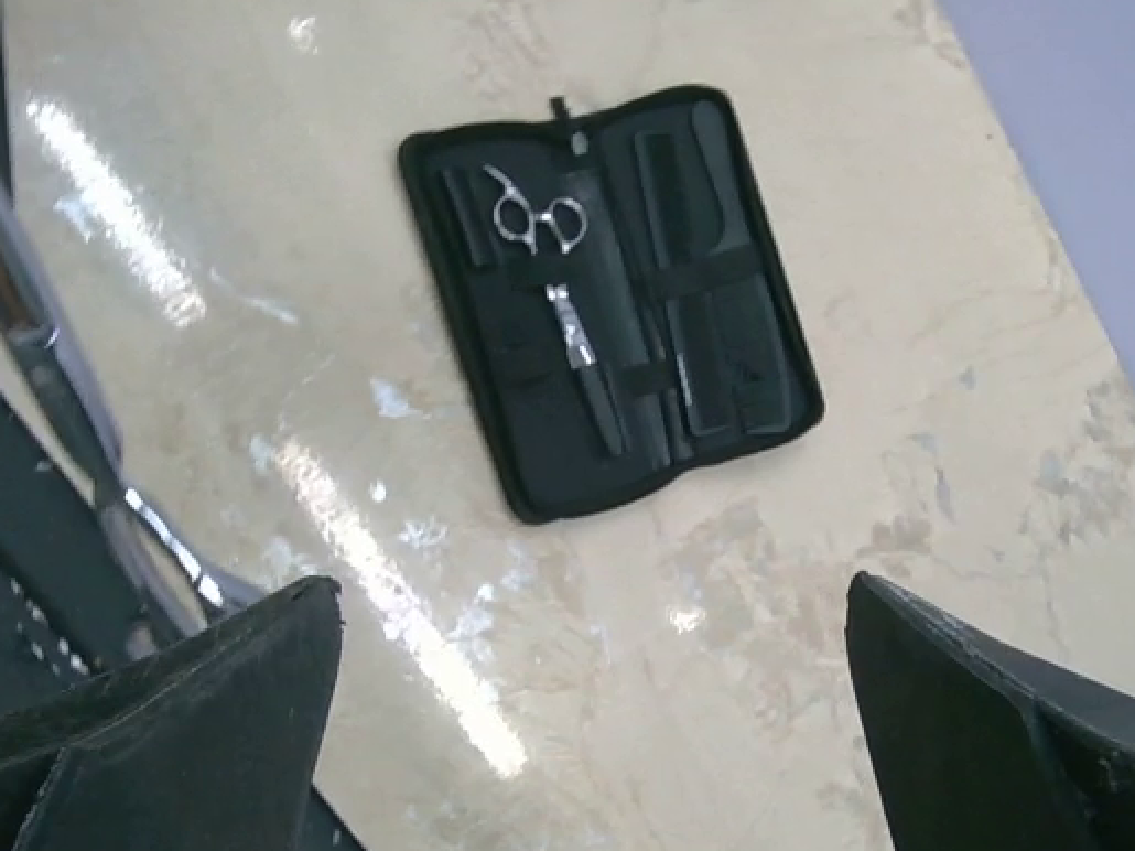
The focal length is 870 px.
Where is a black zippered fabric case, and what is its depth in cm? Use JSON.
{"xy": [686, 369], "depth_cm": 51.3}
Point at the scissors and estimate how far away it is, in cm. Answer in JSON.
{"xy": [565, 214], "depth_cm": 49.0}
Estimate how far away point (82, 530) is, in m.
0.376
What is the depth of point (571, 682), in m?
0.477
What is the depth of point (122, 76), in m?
0.400
